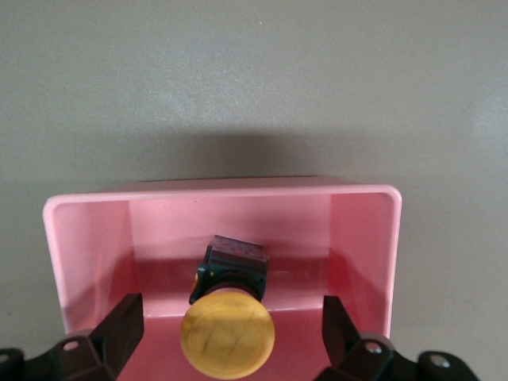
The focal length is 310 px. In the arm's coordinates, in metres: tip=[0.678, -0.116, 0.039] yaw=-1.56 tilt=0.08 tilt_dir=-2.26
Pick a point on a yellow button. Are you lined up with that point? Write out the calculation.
Yellow button: pixel (228, 333)
Where the gripper would land: (235, 303)
Error right in the image ≈ -0.003 m
Error up in the image ≈ 0.011 m, ignoring height (the point only appears below the landing spot because of the viewpoint)
Image right, in the arm's axes = (cos(yaw), sin(yaw)) = (cos(-1.56), sin(-1.56)) = (0.011, -1.000)
Image up, in the arm's axes = (-sin(yaw), cos(yaw)) = (1.000, 0.011)
Move = error right · image right + error up · image up = -0.003 · (0.011, -1.000) + 0.011 · (1.000, 0.011) = (0.011, 0.003) m
Goal = tip + move = (0.678, -0.116) + (0.011, 0.003) = (0.689, -0.113) m
Length of the move = √(0.011² + 0.003²) = 0.011 m
Lined up (within 0.02 m)? 0.011 < 0.02, so yes
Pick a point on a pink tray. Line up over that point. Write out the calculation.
Pink tray: pixel (222, 190)
Where the gripper would land: (235, 303)
Error right in the image ≈ -0.004 m
Error up in the image ≈ 0.065 m
Image right, in the arm's axes = (cos(yaw), sin(yaw)) = (cos(-1.56), sin(-1.56)) = (0.011, -1.000)
Image up, in the arm's axes = (-sin(yaw), cos(yaw)) = (1.000, 0.011)
Move = error right · image right + error up · image up = -0.004 · (0.011, -1.000) + 0.065 · (1.000, 0.011) = (0.065, 0.005) m
Goal = tip + move = (0.678, -0.116) + (0.065, 0.005) = (0.743, -0.111) m
Length of the move = √(0.065² + 0.005²) = 0.065 m
Already lined up (within 0.02 m)? 0.065 ≥ 0.02, so no
